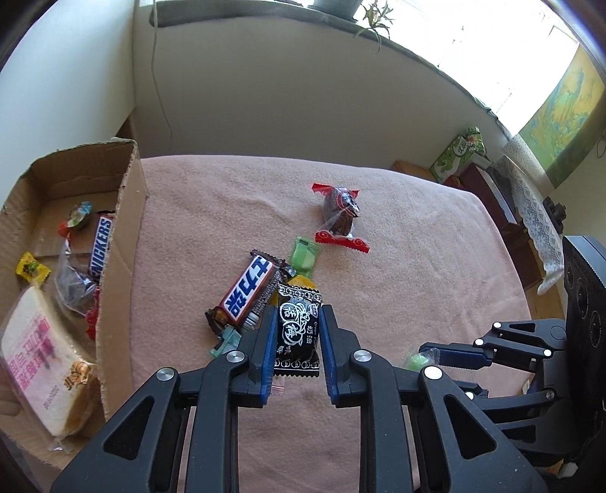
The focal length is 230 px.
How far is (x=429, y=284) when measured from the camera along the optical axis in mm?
245

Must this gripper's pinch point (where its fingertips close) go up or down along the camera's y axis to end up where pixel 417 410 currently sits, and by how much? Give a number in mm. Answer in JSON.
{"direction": "down", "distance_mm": 21}

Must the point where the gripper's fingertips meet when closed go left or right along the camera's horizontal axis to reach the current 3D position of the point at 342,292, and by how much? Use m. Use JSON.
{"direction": "right", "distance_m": 0.040}

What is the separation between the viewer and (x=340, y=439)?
141 mm

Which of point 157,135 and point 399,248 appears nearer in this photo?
point 399,248

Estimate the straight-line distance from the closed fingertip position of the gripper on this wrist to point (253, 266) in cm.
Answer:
6.3

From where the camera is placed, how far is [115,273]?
0.117m

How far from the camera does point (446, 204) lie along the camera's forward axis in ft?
1.116

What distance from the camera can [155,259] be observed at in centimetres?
17.4

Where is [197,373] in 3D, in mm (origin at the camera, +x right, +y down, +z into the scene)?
(-37, 44, 71)

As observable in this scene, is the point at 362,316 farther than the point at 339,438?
Yes

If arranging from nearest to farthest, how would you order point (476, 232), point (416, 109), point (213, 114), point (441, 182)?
point (476, 232) < point (213, 114) < point (416, 109) < point (441, 182)

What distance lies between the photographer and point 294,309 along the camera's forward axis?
4.59 inches

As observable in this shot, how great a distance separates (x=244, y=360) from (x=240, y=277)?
0.332 ft

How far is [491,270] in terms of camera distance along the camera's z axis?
301 millimetres

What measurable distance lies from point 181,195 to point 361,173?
233 millimetres

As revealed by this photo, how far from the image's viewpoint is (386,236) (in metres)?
0.262

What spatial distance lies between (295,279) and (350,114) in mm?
663

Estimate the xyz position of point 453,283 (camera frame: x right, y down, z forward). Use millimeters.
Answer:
(205, 41, 257)

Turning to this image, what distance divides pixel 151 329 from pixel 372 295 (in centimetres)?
20.0

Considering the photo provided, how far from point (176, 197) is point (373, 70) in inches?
25.51

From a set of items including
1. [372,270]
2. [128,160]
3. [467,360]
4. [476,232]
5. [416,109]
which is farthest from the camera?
[416,109]

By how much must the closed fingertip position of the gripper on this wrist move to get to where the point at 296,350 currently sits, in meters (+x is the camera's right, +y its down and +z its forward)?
(-0.001, 0.015, -0.020)

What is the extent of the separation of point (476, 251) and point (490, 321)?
12.2 centimetres

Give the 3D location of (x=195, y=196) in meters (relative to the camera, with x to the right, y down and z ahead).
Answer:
(-0.103, -0.055, 0.212)

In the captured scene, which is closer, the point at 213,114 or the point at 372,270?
the point at 372,270

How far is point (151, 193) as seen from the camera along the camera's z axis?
20.3 cm
